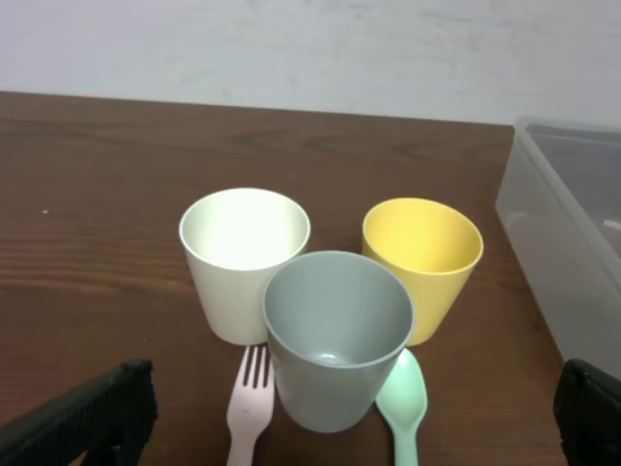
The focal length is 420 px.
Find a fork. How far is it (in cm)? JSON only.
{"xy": [247, 416], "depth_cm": 24.2}
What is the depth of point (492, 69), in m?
0.582
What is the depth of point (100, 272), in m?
0.318
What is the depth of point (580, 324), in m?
0.284
